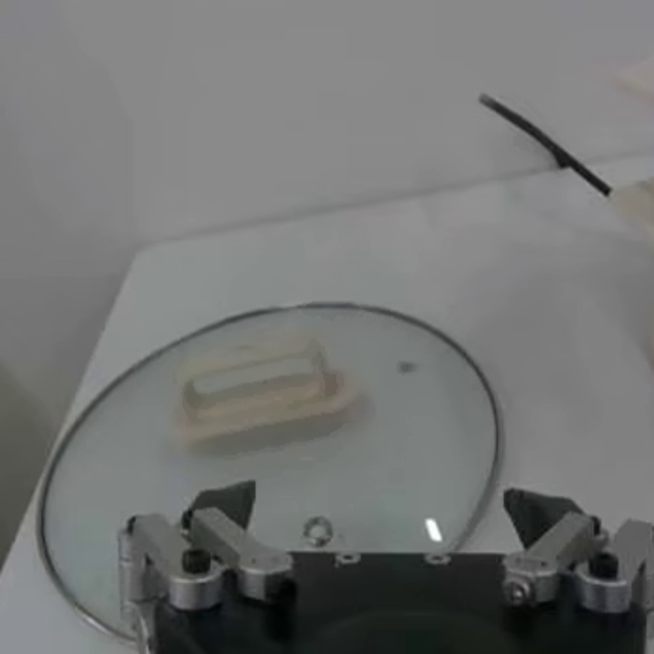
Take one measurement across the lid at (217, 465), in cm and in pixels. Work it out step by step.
Real size ≈ 28.1 cm
Opposite edges: (40, 512), (491, 394)
Size in the image = √((491 − 40)² + (512 − 394)²) = 466 px
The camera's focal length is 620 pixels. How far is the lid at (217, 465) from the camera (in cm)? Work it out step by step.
Distance from the camera = focal length × real size / size in the image = 620 × 28.1 / 466 = 37.4 cm
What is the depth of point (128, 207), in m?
0.621
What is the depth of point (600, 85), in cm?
60.3
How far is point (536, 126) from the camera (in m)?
0.620
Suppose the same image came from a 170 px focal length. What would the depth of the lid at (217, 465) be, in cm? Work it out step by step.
Distance from the camera = focal length × real size / size in the image = 170 × 28.1 / 466 = 10.3 cm
